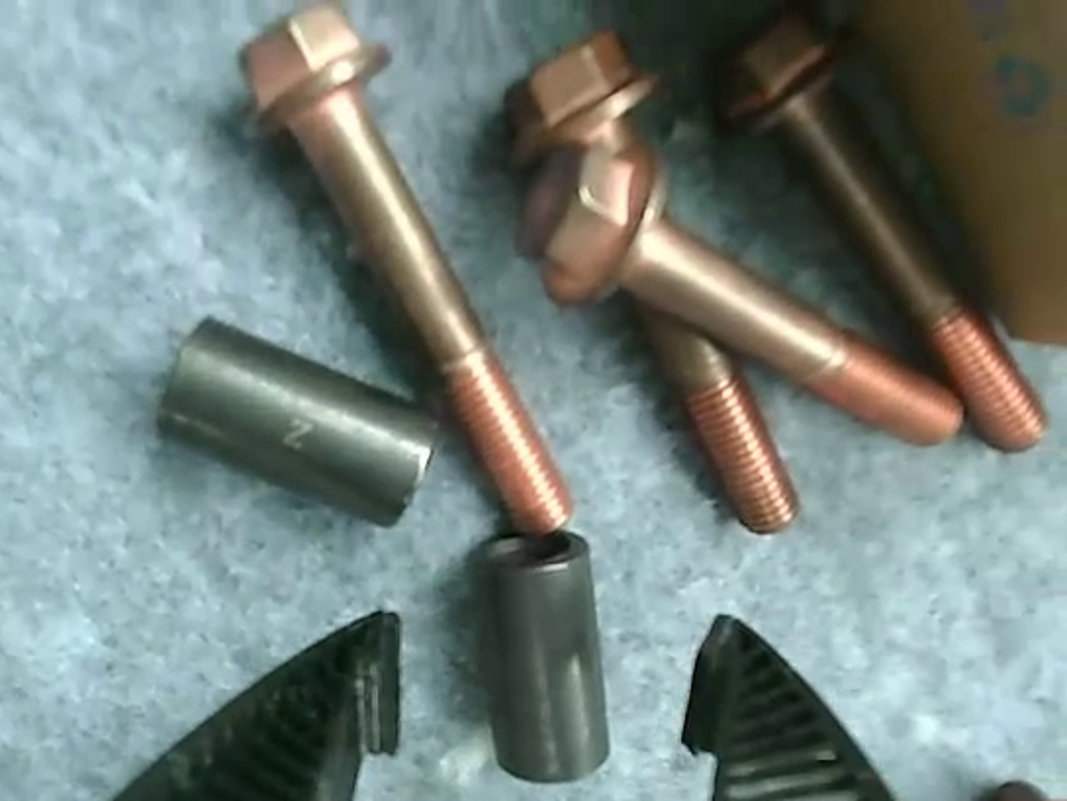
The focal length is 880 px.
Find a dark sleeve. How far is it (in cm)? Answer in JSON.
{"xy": [543, 627], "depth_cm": 12.2}
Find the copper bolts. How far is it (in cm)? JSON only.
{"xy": [404, 257], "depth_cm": 11.4}
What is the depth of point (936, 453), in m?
0.139
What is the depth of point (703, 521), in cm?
13.8
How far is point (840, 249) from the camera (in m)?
0.130
